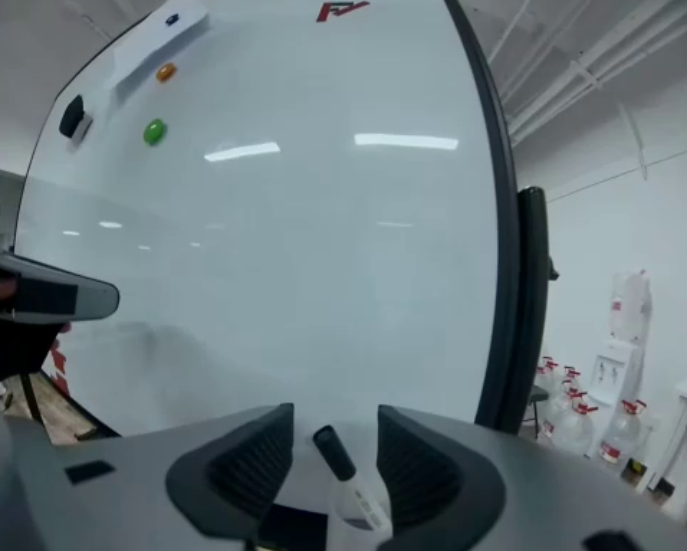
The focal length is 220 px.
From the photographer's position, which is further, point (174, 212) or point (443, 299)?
point (174, 212)

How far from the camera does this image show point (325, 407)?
148 millimetres

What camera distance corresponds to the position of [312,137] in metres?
0.161

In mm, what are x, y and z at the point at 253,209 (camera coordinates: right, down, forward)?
(-70, -53, 161)

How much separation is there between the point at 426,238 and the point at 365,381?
0.371ft

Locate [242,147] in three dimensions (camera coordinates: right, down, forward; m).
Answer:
(-0.086, -0.113, 0.166)

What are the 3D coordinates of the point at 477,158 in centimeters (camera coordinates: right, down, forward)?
(10.7, -9.5, 15.2)

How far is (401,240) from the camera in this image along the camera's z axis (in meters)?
0.152

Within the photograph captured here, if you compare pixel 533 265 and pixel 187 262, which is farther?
pixel 187 262

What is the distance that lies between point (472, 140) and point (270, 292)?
203 mm

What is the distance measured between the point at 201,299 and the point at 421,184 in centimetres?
19.7

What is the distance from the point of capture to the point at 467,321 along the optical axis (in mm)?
145

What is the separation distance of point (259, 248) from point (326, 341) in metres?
0.087

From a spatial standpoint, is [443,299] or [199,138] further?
[199,138]

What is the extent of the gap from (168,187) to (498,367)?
33.0cm

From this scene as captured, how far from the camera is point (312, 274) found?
0.155 m

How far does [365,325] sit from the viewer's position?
0.492 feet

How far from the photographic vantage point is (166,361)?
159 mm

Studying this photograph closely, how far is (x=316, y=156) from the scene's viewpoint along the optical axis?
16.0 cm

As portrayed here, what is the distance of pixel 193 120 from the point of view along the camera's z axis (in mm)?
174

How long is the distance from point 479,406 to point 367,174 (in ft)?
0.679
